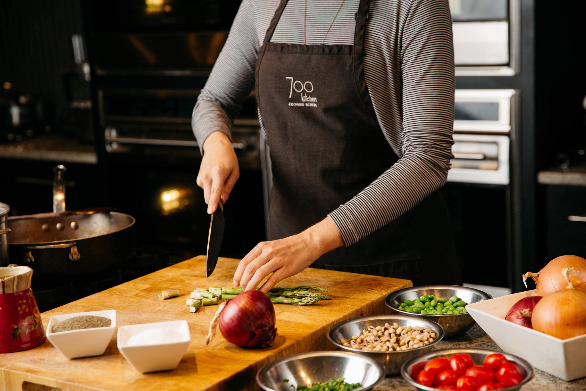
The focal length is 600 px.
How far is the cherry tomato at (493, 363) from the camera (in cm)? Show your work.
Edge pixels: (487, 367), (502, 354)
Actual size ≈ 2.9 cm
Size in the image = √((502 − 487)² + (367 − 354)²) = 20 px
Distance from the camera = focal length × actual size / size in the image = 600 × 2.9 / 20 = 87.0 cm
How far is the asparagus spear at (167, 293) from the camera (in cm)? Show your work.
Edge pixels: (158, 296), (178, 291)
Actual size ≈ 4.6 cm
Size in the image = √((178 − 158)² + (296 − 291)²) = 21 px
Distance from the camera = focal length × actual size / size in the image = 600 × 4.6 / 21 = 131.4 cm
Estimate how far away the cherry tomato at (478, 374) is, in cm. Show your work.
Edge pixels: (467, 368), (493, 380)
Actual size ≈ 3.8 cm
Size in the image = √((493 − 467)² + (380 − 368)²) = 29 px
Distance from the camera = focal length × actual size / size in the image = 600 × 3.8 / 29 = 78.6 cm
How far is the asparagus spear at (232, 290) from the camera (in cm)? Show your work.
Edge pixels: (221, 291), (243, 290)
Actual size ≈ 4.6 cm
Size in the image = √((243 − 221)² + (291 − 290)²) = 22 px
Distance from the camera = focal length × actual size / size in the image = 600 × 4.6 / 22 = 125.5 cm
